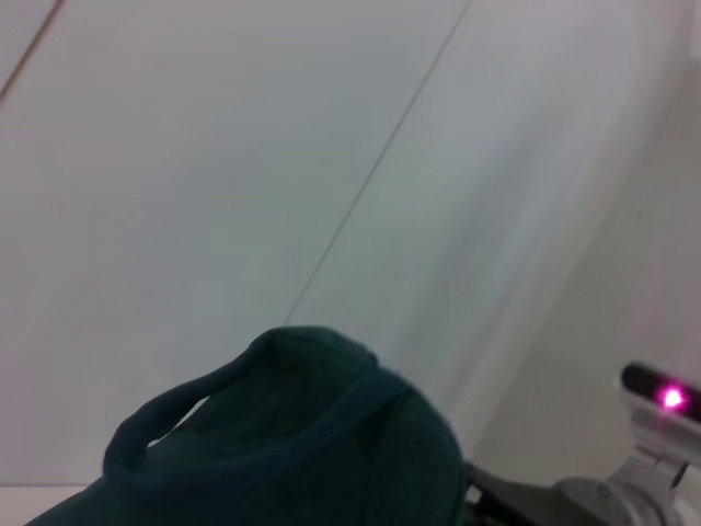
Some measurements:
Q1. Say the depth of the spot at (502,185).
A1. Approximately 0.888m.

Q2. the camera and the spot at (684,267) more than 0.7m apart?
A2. Yes

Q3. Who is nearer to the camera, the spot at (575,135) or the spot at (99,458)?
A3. The spot at (99,458), by the look of it.

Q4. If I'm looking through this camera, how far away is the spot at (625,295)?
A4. It's 1.402m away.

